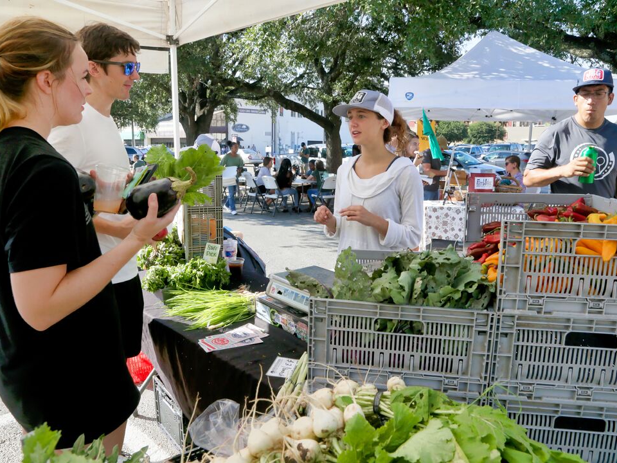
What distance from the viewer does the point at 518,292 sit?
1404 mm

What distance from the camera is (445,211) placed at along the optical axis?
292 inches

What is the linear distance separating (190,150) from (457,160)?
65.4ft

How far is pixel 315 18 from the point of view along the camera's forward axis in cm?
1234

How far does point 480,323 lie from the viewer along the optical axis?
1406 millimetres

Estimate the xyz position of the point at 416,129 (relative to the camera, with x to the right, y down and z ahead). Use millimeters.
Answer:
(2295, -2157, 10297)

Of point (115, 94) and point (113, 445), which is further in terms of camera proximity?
point (115, 94)

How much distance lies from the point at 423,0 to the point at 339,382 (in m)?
8.62

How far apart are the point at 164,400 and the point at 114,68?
181cm

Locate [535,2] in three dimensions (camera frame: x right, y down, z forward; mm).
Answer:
(3949, -3982, 8427)

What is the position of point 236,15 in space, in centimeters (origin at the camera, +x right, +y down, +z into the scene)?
(-64, -193, 438)

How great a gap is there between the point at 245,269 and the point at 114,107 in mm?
22310

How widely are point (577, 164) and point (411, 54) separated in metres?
8.07

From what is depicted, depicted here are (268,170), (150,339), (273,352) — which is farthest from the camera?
(268,170)

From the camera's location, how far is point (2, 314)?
144 cm

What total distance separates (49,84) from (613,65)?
13137mm

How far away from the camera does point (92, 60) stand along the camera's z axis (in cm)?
228

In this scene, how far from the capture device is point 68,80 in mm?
1461

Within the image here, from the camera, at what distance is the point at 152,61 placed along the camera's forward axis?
546 cm

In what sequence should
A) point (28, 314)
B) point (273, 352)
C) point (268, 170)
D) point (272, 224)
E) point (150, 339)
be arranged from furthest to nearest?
point (268, 170) → point (272, 224) → point (150, 339) → point (273, 352) → point (28, 314)

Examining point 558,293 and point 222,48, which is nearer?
point 558,293

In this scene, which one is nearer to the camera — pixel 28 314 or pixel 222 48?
pixel 28 314

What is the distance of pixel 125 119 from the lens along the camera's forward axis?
1070 inches
